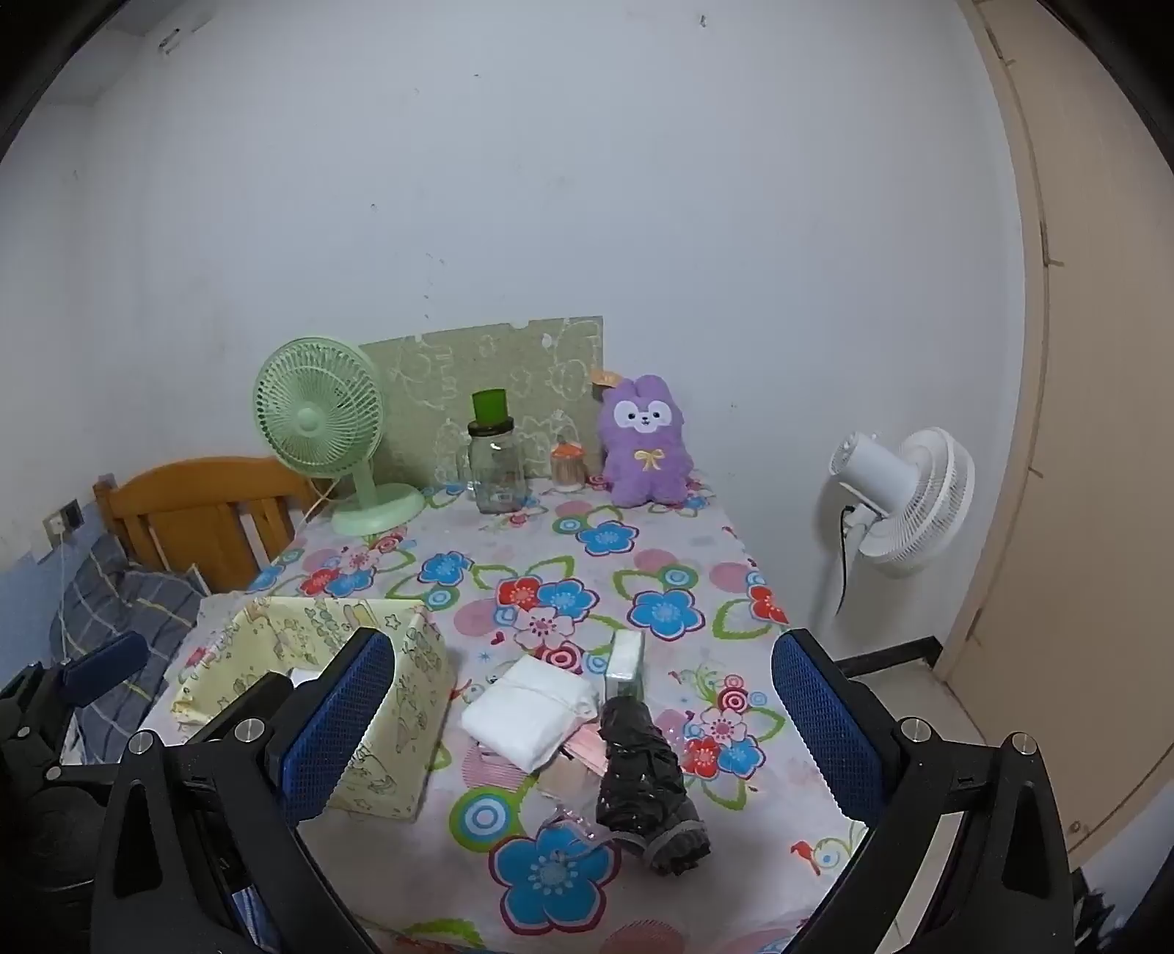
1. will need to grip the purple plush rabbit at 650,465, how wide is it
12.3 centimeters.
2. What's the depth of the purple plush rabbit at 650,465 in this frame?
67.9 centimeters.
3. Hey, which is nearer the camera, the wooden headboard at 213,485 or the green desk fan at 315,392?
The green desk fan.
